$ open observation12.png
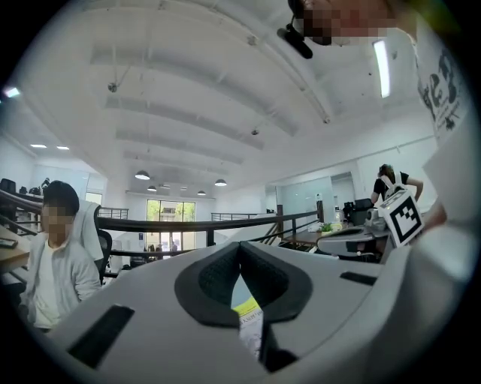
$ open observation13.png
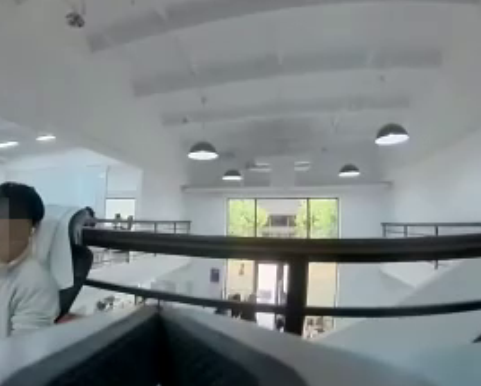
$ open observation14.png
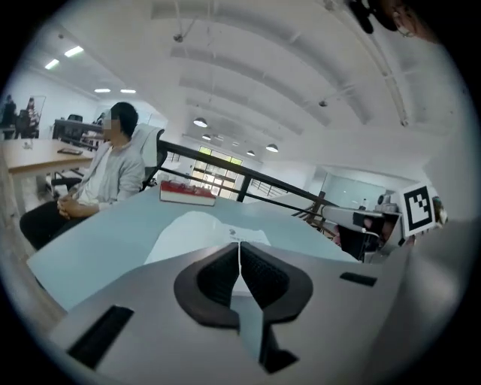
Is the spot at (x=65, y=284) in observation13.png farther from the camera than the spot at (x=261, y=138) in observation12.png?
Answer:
No.
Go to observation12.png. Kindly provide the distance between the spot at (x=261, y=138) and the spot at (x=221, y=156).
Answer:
1.98 meters.
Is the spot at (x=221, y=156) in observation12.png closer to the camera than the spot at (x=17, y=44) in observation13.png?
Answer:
No.
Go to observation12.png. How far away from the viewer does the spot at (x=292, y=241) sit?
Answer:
1.30 meters.
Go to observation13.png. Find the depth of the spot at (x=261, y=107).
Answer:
5.49 meters.
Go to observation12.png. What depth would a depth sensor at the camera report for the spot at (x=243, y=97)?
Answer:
2.30 meters.
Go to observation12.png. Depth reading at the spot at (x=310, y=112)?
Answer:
2.56 meters.
